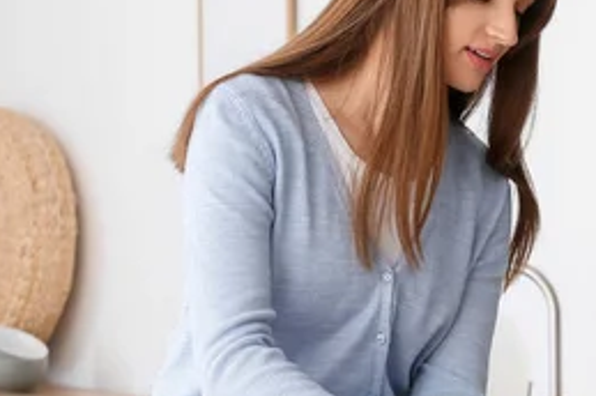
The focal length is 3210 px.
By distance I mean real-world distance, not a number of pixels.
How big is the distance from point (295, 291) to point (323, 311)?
4 centimetres

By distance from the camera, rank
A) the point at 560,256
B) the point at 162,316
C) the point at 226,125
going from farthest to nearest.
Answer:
the point at 162,316 → the point at 560,256 → the point at 226,125

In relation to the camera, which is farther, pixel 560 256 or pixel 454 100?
pixel 560 256

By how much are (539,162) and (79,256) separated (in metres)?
1.70

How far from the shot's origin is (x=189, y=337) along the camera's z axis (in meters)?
3.27

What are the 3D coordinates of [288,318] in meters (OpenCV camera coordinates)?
(-0.01, 0.12, 3.24)

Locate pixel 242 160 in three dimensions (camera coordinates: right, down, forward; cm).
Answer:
(-5, -4, 317)

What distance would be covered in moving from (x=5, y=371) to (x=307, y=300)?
3.70 meters

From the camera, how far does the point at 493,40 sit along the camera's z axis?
10.7 ft

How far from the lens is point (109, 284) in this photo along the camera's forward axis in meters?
7.07

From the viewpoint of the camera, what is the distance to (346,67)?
333cm

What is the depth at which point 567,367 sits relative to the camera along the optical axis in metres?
5.71

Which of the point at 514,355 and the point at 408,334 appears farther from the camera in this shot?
the point at 514,355

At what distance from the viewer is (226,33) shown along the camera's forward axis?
661cm

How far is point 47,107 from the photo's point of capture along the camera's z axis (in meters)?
7.31

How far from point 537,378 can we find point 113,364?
150 centimetres

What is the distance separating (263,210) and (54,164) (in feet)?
13.1

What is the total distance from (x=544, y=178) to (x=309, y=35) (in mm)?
2499

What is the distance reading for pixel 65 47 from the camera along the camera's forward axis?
23.8ft

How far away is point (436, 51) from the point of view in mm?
3234

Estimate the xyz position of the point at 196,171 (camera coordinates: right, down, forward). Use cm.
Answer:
(-10, -3, 319)

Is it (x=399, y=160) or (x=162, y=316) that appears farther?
(x=162, y=316)

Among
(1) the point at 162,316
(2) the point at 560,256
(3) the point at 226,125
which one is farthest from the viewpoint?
(1) the point at 162,316
